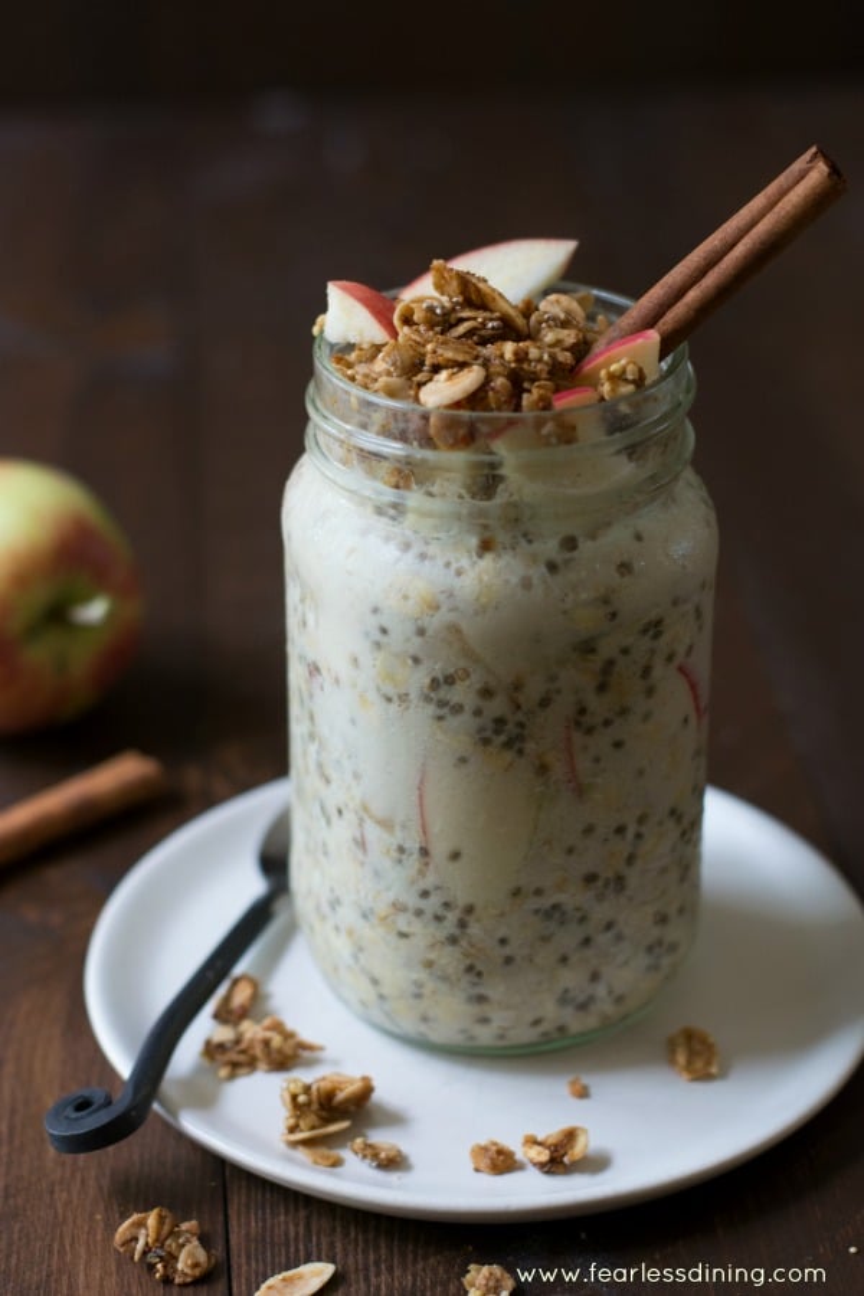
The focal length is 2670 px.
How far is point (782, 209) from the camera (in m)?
0.439
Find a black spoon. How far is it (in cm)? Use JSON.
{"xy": [166, 1031], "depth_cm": 47.7}
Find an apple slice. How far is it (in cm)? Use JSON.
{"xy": [507, 267], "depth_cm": 47.5}
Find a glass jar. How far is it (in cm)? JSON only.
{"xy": [496, 706], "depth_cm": 44.8}
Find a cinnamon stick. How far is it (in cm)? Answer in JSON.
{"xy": [735, 251], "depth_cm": 44.6}
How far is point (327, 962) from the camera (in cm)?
49.5
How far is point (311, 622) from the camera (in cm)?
46.4
